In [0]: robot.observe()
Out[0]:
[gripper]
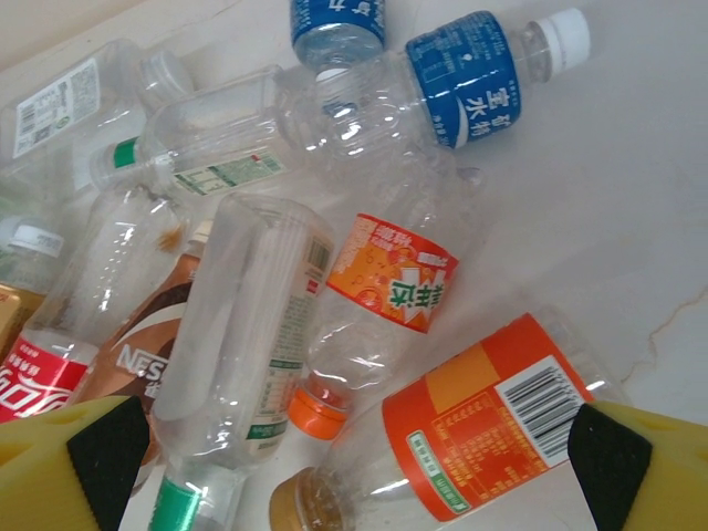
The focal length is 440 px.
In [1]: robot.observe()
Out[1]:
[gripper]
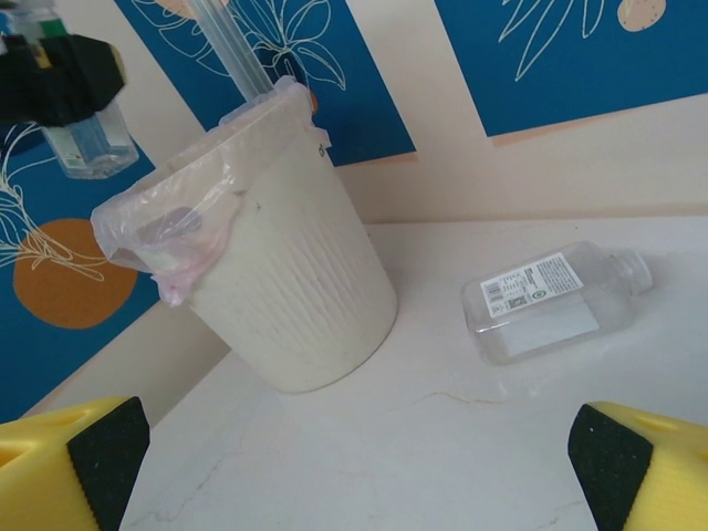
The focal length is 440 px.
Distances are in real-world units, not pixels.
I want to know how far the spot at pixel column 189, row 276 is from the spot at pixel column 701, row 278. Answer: The distance of the spot at pixel column 189, row 276 from the spot at pixel column 701, row 278 is about 47.5 centimetres.
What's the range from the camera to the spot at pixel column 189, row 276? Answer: Seen from the camera, the spot at pixel column 189, row 276 lies at a depth of 43.0 centimetres.
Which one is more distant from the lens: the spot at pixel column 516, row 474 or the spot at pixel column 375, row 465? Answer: Of the spot at pixel column 516, row 474 and the spot at pixel column 375, row 465, the one with the larger depth is the spot at pixel column 375, row 465.
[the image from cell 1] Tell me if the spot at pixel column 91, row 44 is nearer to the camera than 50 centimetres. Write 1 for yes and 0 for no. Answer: 1
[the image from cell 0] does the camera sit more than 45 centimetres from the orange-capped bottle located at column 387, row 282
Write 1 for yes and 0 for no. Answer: 0
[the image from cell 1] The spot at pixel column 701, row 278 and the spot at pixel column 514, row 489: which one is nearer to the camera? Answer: Looking at the spot at pixel column 701, row 278 and the spot at pixel column 514, row 489, what sits nearer the lens is the spot at pixel column 514, row 489.
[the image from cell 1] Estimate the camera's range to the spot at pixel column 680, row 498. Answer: The spot at pixel column 680, row 498 is at a depth of 6.5 centimetres.
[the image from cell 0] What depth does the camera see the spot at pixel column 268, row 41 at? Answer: The estimated depth of the spot at pixel column 268, row 41 from the camera is 35.7 centimetres.
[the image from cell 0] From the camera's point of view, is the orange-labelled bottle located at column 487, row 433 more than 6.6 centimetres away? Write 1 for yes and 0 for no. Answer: 1
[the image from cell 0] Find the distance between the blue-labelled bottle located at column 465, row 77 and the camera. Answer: The estimated depth of the blue-labelled bottle located at column 465, row 77 from the camera is 21.6 centimetres.
